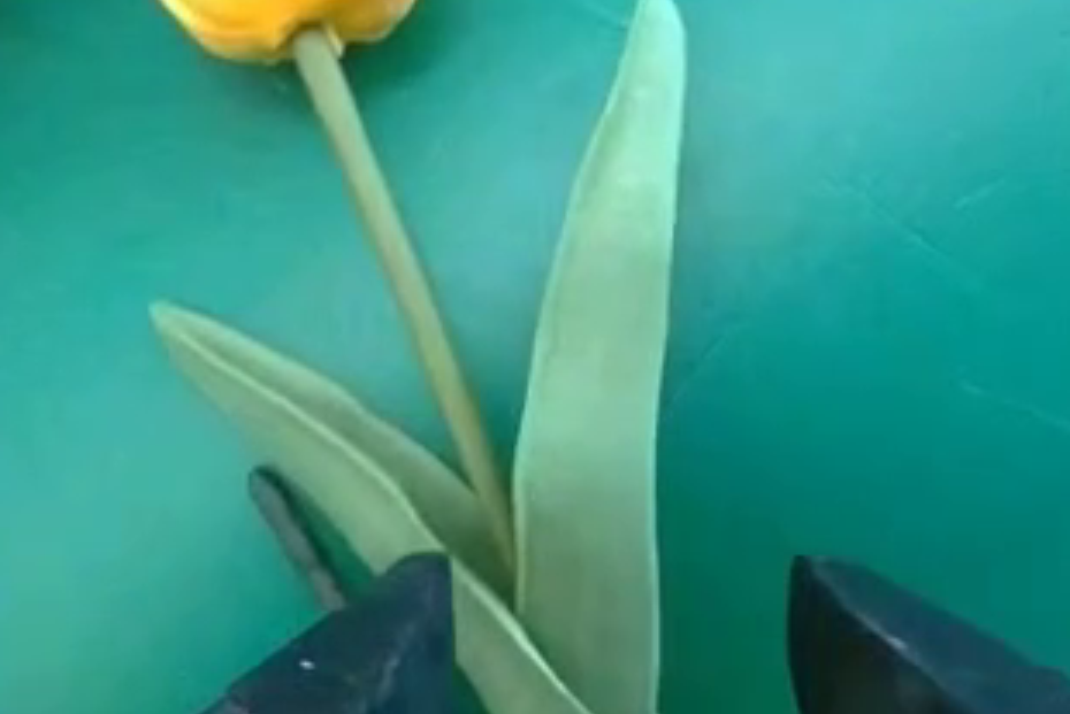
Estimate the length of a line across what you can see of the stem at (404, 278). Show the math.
Real size ~ 6.5 cm
Edges: (305, 29), (513, 548)
Size in the image = sqrt((513 - 305)**2 + (548 - 29)**2) = 559 px
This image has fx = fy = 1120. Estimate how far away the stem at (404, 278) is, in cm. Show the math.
Depth = focal length * real size / size in the image = 1120 * 6.5 / 559 = 13.0 cm
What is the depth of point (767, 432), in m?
0.14
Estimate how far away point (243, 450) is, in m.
0.14
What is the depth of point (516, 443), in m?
0.14
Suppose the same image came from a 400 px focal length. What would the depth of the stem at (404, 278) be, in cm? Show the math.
Depth = focal length * real size / size in the image = 400 * 6.5 / 559 = 4.7 cm
